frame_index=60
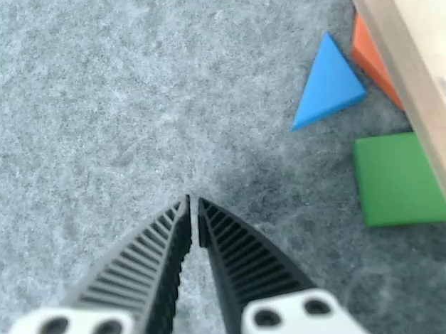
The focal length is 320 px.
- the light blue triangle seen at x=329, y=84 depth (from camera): 13cm
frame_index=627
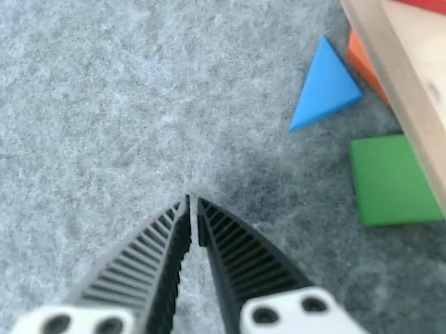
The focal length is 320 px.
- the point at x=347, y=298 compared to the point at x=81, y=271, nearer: The point at x=347, y=298
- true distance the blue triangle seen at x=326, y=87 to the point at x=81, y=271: 14cm
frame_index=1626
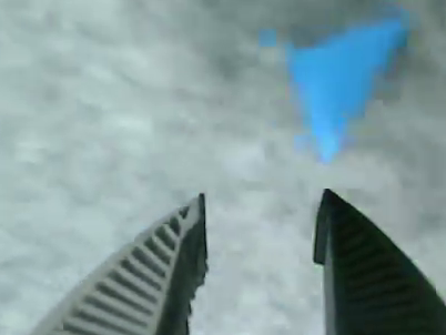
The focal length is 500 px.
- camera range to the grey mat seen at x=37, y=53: 16cm
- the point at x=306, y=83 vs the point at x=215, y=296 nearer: The point at x=306, y=83
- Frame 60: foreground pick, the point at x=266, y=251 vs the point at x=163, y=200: The point at x=266, y=251
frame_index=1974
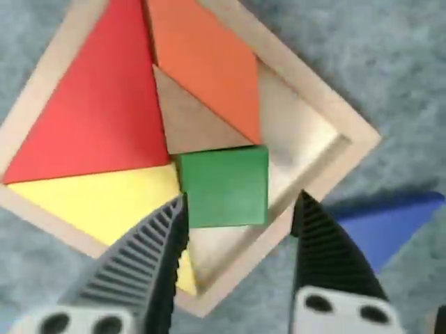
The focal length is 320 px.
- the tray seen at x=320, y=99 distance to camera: 11cm
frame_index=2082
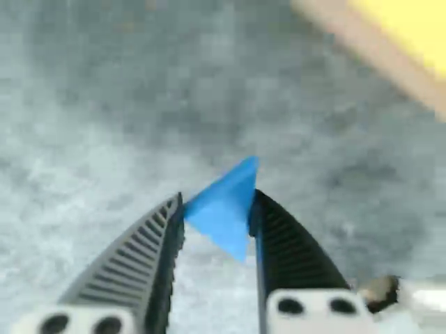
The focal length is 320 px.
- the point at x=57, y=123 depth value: 12cm
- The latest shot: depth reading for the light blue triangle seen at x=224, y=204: 12cm
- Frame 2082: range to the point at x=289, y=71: 12cm
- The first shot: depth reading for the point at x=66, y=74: 17cm
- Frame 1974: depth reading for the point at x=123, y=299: 8cm
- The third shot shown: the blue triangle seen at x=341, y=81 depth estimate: 14cm
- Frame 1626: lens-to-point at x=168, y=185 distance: 17cm
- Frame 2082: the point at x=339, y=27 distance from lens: 11cm
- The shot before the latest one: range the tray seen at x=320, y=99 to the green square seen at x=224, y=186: 5cm
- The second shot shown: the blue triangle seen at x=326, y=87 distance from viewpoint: 13cm
